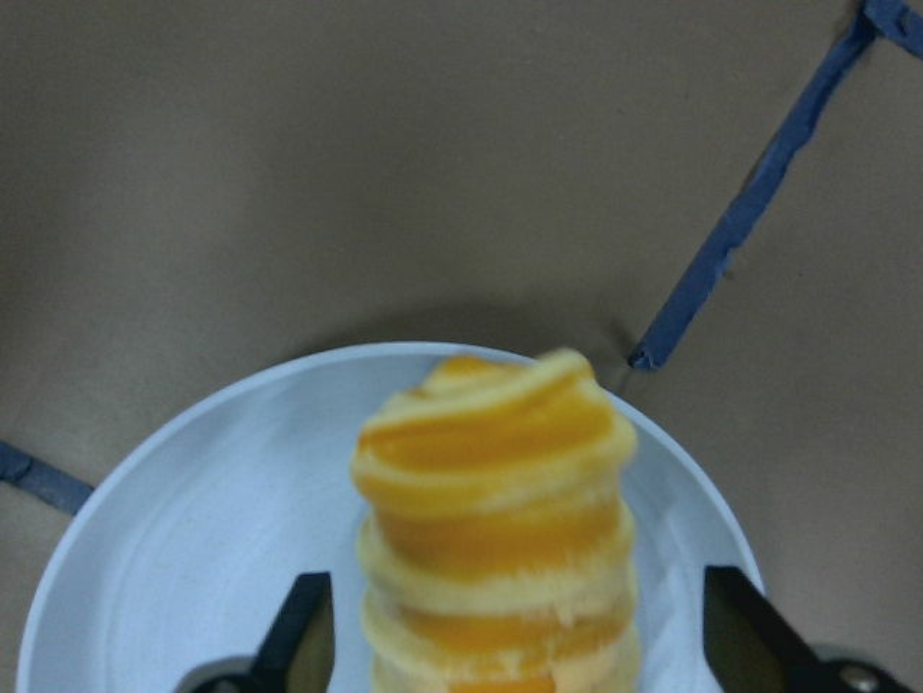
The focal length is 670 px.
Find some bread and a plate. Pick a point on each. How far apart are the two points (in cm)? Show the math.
Bread: at (498, 506), depth ≈ 14.7 cm
Plate: at (204, 536), depth ≈ 18.6 cm
Gap across the image ≈ 8.2 cm
Depth gap = 18.6 - 14.7 = 3.9 cm
Distance = sqrt(gap across the image^2 + depth gap^2) = sqrt(8.2^2 + 3.9^2) = 9.1 cm
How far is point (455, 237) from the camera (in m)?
0.19
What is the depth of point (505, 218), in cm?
19.0
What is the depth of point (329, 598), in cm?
13.4
